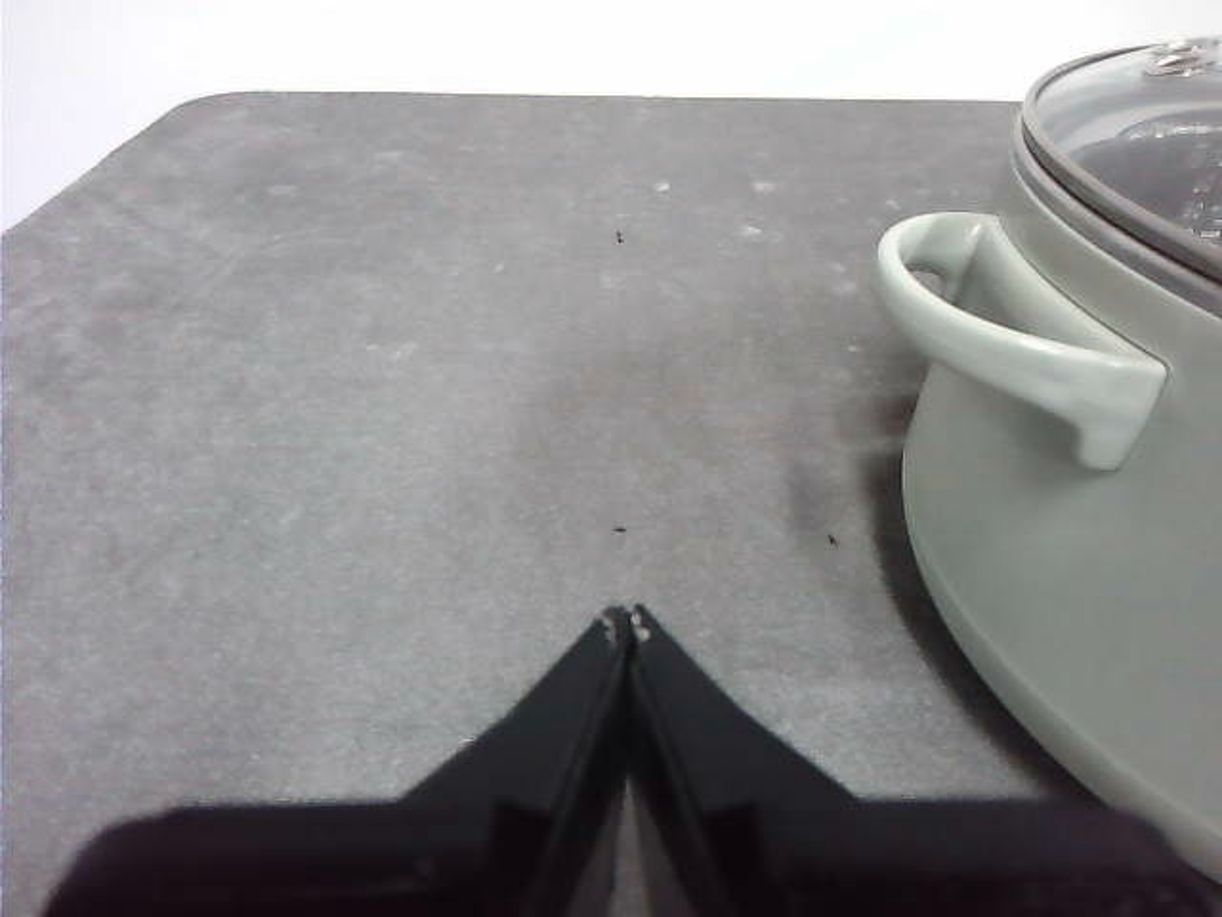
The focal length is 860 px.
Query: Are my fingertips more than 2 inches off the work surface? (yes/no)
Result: Yes
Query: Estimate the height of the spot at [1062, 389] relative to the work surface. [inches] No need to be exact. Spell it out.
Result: Five inches
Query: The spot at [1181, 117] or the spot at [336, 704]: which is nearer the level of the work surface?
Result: The spot at [336, 704]
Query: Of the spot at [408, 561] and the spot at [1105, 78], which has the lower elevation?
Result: The spot at [408, 561]
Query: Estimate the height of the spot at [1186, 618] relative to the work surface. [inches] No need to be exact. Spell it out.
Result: Three inches
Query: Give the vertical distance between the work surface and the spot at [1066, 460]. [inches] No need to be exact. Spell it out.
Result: Four inches
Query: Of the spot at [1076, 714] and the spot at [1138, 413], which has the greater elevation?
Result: The spot at [1138, 413]
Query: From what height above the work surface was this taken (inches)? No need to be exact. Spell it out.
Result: Eight inches
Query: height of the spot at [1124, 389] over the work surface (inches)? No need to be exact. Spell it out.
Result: Five inches
